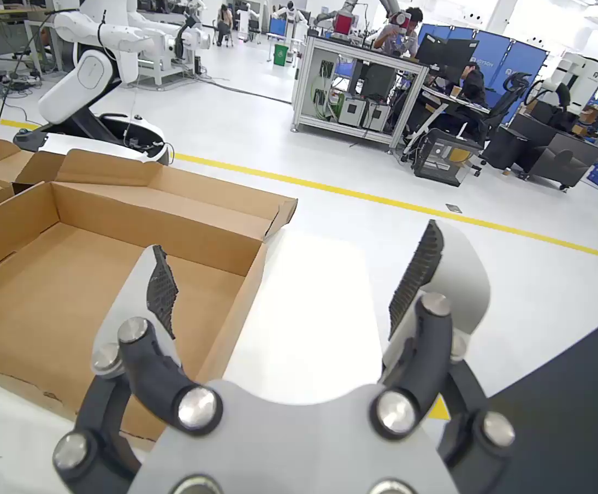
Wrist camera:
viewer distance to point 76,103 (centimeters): 119
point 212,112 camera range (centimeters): 282
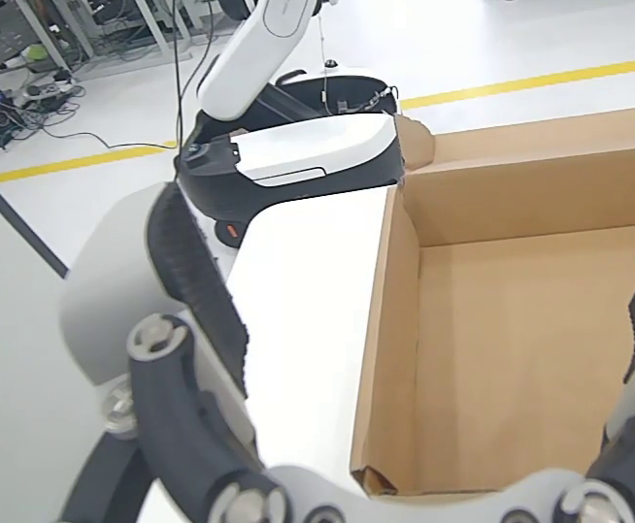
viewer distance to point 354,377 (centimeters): 34
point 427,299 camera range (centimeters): 35
